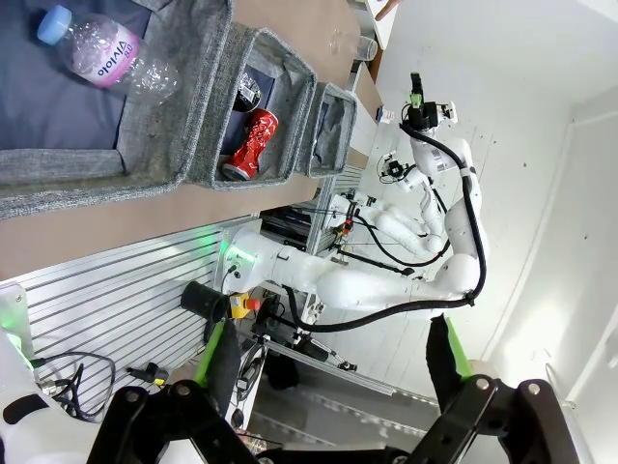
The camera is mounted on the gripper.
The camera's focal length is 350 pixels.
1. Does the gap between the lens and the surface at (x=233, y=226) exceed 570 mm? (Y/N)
Y
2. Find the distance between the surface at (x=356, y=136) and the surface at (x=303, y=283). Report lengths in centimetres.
165.1 cm
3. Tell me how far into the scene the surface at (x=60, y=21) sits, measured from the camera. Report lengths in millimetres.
186 mm
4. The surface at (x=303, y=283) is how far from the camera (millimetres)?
962 mm
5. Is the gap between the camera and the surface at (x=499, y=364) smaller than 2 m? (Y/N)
N
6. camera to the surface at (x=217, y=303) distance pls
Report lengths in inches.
33.9 in
